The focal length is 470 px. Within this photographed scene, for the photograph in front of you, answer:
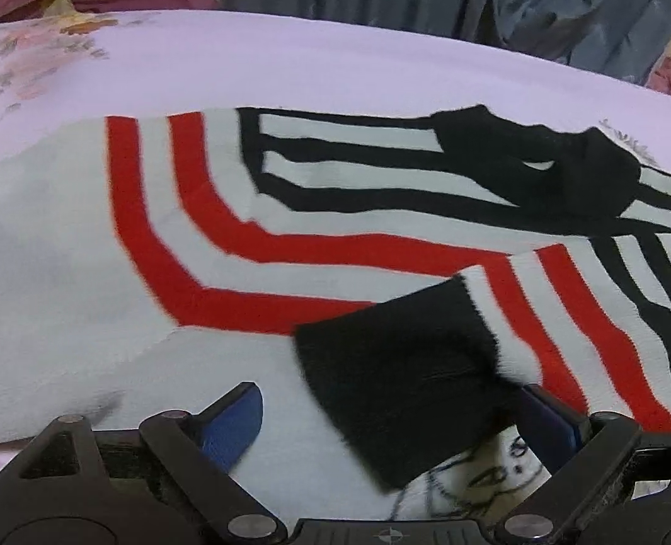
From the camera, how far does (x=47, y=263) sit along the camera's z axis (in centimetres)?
18.7

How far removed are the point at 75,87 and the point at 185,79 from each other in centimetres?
9.4

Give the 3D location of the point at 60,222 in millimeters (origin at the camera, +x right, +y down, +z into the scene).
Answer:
(-136, -24, 202)

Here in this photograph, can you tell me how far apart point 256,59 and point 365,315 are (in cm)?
25.5

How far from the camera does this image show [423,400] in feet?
0.537

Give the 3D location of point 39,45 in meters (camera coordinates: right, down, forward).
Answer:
(-0.300, -0.220, 0.357)

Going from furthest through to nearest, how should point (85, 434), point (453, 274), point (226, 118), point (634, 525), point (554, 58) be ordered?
point (554, 58) > point (226, 118) > point (453, 274) > point (85, 434) > point (634, 525)

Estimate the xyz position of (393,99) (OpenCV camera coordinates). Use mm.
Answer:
(38, -120, 310)

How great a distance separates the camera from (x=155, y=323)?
173mm

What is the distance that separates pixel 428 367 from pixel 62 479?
0.436 feet

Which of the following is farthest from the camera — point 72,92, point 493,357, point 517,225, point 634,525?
point 72,92

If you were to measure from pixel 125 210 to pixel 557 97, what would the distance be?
0.341 m

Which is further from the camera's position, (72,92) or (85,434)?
(72,92)

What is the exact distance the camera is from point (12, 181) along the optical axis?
8.76 inches

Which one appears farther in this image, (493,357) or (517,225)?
(517,225)

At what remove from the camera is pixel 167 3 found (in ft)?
4.066

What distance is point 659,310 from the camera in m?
0.189

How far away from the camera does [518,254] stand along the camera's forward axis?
211mm

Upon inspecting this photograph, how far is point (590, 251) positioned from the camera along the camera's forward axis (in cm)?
21.8

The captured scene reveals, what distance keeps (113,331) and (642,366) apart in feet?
0.714

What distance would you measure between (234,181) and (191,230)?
40mm

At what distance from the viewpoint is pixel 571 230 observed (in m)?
0.234

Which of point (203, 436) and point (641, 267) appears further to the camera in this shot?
point (641, 267)
